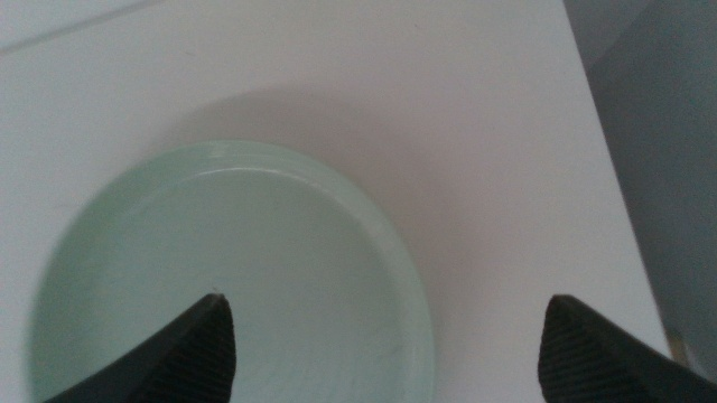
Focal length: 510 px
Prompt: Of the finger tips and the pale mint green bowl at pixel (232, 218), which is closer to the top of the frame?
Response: the pale mint green bowl at pixel (232, 218)

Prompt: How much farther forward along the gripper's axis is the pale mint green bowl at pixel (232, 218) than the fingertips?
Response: 11.9 cm

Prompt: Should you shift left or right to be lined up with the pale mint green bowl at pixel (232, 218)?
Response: left

